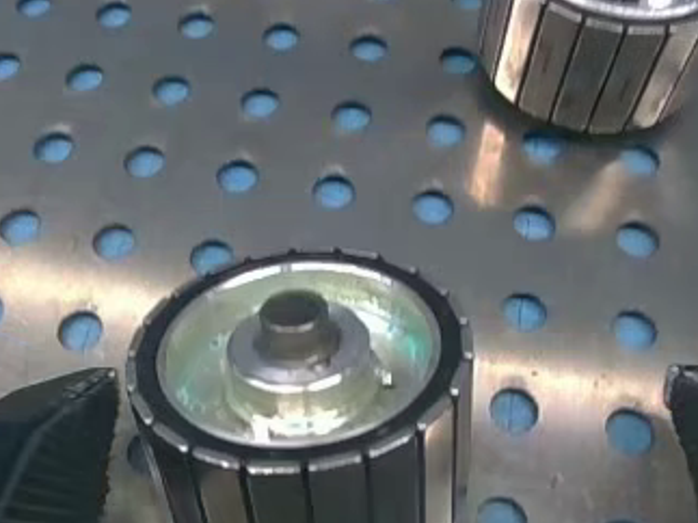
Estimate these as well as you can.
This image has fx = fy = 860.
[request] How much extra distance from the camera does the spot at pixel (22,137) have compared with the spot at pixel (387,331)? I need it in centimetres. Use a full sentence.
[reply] The difference in camera distance, the spot at pixel (22,137) minus the spot at pixel (387,331), is 4.4cm.
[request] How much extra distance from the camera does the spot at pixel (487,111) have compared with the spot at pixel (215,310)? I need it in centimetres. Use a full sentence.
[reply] The difference in camera distance, the spot at pixel (487,111) minus the spot at pixel (215,310), is 4.8cm.
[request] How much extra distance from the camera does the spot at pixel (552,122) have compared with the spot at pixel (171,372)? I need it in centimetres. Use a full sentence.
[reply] The difference in camera distance, the spot at pixel (552,122) minus the spot at pixel (171,372), is 4.8cm.
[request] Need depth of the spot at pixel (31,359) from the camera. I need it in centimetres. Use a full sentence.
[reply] In this image, the depth of the spot at pixel (31,359) is roughly 11.6cm.
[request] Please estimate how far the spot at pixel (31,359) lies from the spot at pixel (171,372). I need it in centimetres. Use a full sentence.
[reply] The Euclidean distance from the spot at pixel (31,359) to the spot at pixel (171,372) measures 3.8cm.
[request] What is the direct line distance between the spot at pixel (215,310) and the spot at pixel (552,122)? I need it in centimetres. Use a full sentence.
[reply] The actual distance between the spot at pixel (215,310) and the spot at pixel (552,122) is close to 6.8cm.
